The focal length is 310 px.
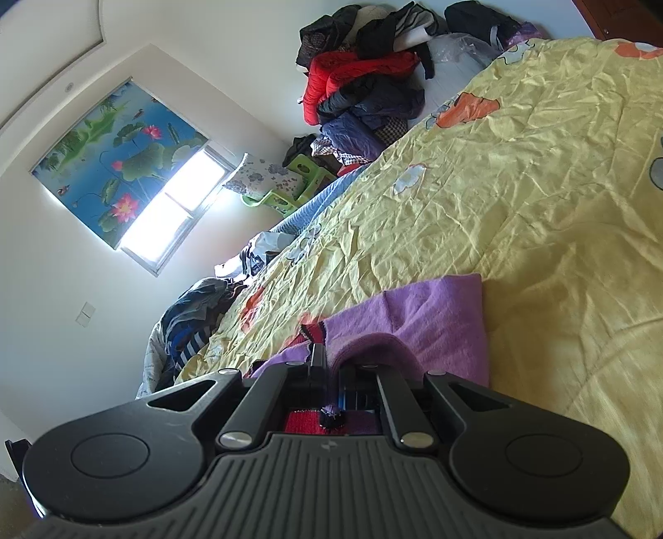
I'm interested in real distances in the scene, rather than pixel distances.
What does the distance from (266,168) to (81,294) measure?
1.724 meters

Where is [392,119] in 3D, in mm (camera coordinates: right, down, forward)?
(299, -726, 1267)

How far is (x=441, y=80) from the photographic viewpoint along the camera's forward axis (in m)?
1.136

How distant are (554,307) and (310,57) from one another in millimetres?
1667

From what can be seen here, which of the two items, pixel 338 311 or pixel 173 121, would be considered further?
pixel 173 121

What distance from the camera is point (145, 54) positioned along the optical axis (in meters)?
2.091

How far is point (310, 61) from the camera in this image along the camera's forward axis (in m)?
1.324

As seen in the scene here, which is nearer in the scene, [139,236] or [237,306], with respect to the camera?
[237,306]

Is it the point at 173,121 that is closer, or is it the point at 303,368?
the point at 303,368

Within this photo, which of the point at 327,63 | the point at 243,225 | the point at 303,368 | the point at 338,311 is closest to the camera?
the point at 303,368

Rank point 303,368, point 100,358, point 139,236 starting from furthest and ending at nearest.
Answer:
point 139,236 > point 100,358 > point 303,368

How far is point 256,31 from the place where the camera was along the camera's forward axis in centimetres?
176.1

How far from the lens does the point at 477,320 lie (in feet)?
0.590

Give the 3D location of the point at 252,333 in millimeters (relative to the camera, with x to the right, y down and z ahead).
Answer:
(-142, 106, 572)

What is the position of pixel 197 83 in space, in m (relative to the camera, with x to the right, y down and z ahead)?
(-1.261, -1.889, 2.372)

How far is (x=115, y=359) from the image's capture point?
5.990 ft

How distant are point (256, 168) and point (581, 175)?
2302 mm

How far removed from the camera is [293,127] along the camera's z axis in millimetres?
2539

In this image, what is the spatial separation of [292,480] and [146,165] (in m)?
2.687

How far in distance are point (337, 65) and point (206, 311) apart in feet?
3.932

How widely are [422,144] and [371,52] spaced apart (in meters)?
1.106

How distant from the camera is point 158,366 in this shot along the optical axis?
115.5 centimetres

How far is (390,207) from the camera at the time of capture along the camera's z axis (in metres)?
0.430
